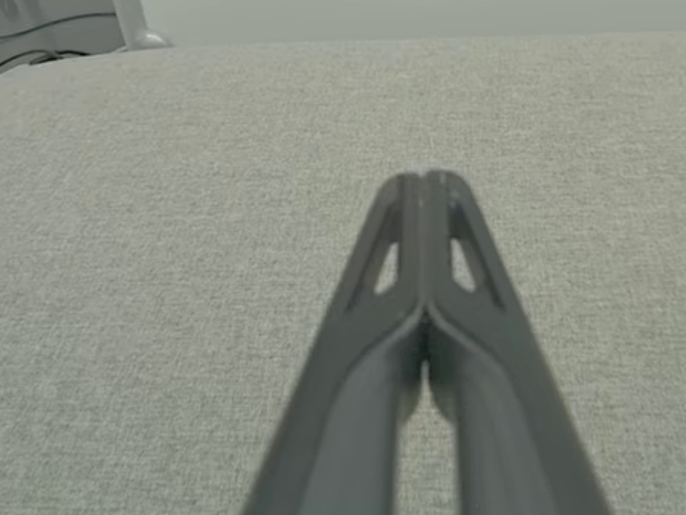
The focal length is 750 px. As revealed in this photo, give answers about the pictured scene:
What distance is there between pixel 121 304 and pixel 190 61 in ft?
0.71

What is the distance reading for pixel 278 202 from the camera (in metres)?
0.34

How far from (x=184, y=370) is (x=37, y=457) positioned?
54 millimetres

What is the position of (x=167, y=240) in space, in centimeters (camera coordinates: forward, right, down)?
(32.9, -7.5, -0.8)

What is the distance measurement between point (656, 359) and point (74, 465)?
0.20 m

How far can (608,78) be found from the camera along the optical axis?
387mm

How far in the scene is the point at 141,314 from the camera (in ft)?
0.99

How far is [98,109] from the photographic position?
0.43 metres

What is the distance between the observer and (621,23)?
0.65m

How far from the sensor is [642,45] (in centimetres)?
42.0

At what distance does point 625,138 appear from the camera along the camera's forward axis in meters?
0.34

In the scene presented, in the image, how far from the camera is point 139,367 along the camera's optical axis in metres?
0.28

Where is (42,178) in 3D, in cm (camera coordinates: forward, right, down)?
(38.1, -15.0, -4.1)

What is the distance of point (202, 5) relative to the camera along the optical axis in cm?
72.3

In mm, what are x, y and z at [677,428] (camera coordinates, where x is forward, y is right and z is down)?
(236, 105, 53)
